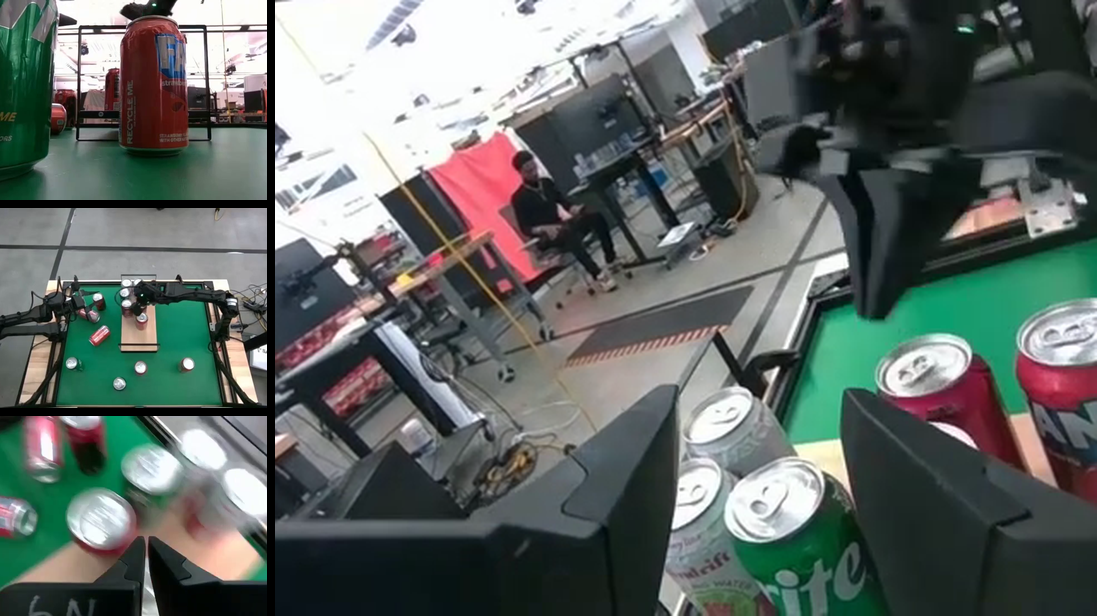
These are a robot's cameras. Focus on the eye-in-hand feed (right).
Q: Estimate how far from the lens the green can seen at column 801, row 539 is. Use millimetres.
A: 248 millimetres from the camera.
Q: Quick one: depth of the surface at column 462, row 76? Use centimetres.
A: It's roughly 520.3 centimetres from the lens.
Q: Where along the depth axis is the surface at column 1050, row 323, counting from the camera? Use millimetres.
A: Estimated at 278 millimetres.
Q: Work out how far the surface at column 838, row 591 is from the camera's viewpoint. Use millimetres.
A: Looks like 247 millimetres.
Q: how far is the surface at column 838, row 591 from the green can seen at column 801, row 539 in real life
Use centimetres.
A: It's about 2.9 centimetres.
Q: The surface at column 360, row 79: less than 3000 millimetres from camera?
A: no
